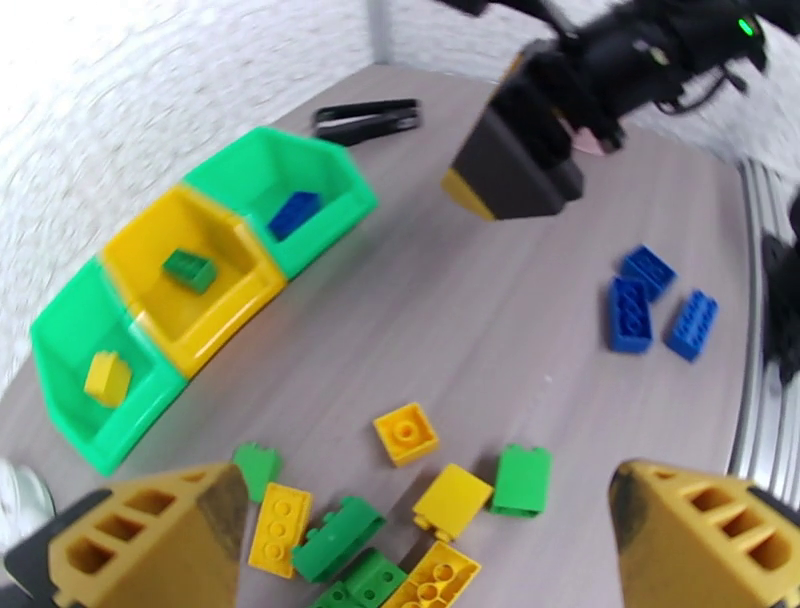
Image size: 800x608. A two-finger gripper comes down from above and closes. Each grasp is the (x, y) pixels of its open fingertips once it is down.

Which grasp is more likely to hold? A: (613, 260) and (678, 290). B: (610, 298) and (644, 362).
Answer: A

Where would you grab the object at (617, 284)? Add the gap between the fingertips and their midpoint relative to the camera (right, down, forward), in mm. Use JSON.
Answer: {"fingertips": [[598, 283], [656, 314]], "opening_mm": 61, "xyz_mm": [183, 8, 335]}

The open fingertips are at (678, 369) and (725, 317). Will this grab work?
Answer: No

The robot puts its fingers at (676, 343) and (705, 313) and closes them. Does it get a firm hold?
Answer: No

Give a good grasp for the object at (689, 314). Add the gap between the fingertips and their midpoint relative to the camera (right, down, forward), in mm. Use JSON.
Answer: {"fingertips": [[668, 312], [713, 343]], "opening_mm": 54, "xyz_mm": [240, 33, 309]}

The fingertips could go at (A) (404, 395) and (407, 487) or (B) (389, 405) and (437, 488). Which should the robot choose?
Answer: A

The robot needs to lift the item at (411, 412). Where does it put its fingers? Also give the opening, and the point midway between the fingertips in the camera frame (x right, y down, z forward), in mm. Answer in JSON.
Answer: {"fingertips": [[372, 455], [442, 422]], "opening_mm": 54, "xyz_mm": [-8, 102, 276]}

